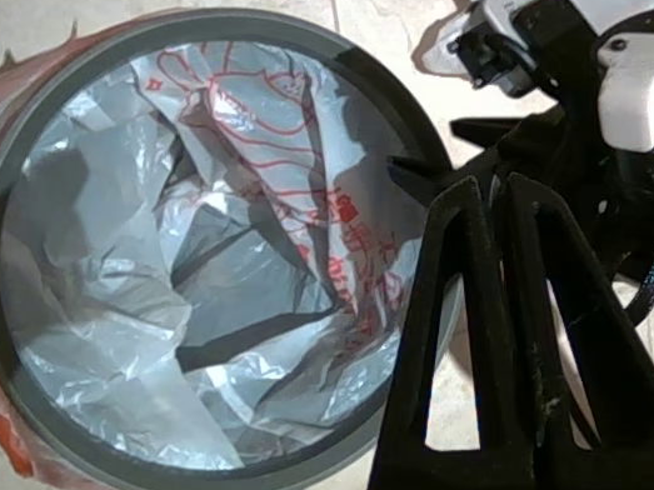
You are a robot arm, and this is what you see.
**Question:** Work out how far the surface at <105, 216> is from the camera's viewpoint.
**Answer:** 46.0 centimeters.

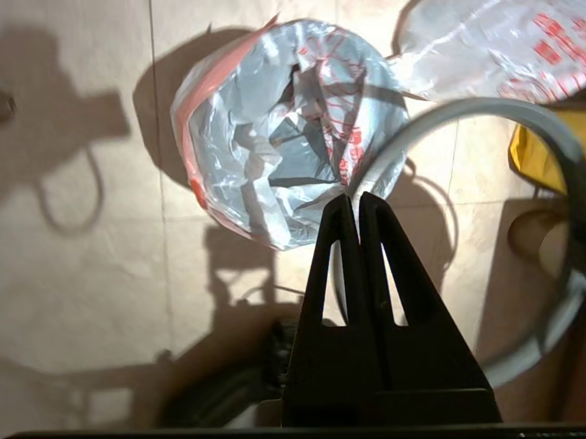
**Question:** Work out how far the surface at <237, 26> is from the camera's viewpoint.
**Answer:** 66.4 centimeters.

